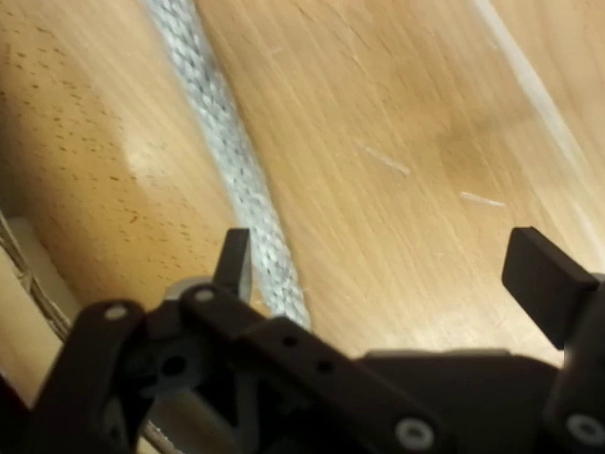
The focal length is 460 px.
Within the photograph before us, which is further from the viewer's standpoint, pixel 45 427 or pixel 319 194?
pixel 319 194

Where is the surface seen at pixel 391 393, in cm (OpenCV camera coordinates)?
(1.4, 2.7, 7.4)

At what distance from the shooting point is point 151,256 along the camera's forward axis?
23.1 cm

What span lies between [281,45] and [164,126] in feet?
0.21

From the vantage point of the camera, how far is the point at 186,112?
0.20 meters

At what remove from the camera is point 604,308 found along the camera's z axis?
98mm

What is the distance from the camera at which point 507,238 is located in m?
0.20

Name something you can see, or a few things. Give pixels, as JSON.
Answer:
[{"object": "rope", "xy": [231, 151]}]

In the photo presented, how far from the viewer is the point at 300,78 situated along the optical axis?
0.19 metres

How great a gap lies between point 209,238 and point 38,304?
2.97 inches

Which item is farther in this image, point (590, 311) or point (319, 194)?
point (319, 194)

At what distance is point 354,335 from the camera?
22.5 cm

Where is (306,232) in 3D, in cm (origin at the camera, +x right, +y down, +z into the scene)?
(0.2, 0.2, 21.2)

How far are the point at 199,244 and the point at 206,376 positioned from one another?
12.1 centimetres

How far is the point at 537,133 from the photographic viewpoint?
18.2 centimetres

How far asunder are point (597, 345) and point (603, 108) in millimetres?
127

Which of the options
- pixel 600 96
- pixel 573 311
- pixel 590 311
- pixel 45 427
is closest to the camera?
pixel 45 427

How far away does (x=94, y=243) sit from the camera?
234 millimetres
